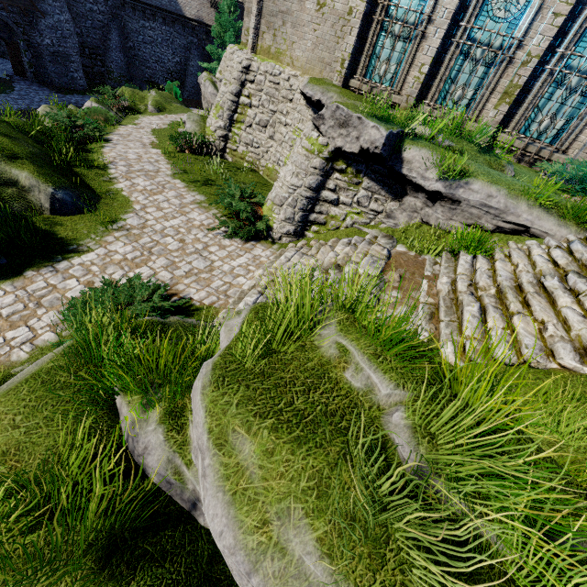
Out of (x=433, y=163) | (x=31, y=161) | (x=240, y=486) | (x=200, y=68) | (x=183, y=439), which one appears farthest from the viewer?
(x=200, y=68)

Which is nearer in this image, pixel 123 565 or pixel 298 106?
pixel 123 565

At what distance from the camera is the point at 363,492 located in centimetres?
193

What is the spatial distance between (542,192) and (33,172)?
13.5 metres

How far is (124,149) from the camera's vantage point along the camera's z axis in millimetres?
12859

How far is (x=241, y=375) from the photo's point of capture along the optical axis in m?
2.54

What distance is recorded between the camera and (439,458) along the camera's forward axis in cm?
198

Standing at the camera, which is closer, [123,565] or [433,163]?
[123,565]

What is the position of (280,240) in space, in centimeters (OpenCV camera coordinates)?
(-45, -177, 985)

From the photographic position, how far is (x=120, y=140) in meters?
14.0

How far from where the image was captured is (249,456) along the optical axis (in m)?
2.02

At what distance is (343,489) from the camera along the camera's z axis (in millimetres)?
1905

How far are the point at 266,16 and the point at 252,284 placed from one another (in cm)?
1269

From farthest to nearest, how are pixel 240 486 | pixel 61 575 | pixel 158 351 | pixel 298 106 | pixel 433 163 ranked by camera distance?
pixel 298 106 > pixel 433 163 > pixel 158 351 > pixel 61 575 > pixel 240 486

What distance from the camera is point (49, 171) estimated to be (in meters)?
8.58

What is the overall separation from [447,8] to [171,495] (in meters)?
14.3

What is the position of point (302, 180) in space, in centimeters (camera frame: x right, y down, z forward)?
(27, -346, 897)

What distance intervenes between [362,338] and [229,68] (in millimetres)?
15798

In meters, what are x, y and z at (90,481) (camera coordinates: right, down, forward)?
(-1.90, 1.75, 2.75)

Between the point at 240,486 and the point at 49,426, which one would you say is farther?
the point at 49,426

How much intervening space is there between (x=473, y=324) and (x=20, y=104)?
32.3m

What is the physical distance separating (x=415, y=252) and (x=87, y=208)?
9.60 meters

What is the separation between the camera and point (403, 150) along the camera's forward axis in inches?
325
